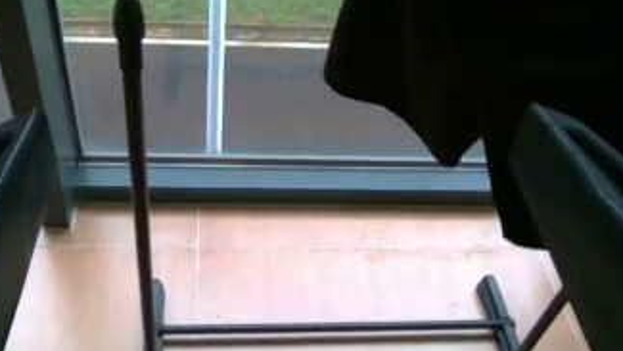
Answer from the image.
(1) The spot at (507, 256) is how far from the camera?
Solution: 163cm or so.
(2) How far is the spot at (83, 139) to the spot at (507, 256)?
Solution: It's about 112cm.
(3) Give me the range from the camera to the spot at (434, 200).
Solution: Roughly 171cm.
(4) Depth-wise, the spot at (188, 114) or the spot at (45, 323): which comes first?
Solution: Looks like the spot at (45, 323).
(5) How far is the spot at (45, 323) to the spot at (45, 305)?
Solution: My estimate is 4cm.
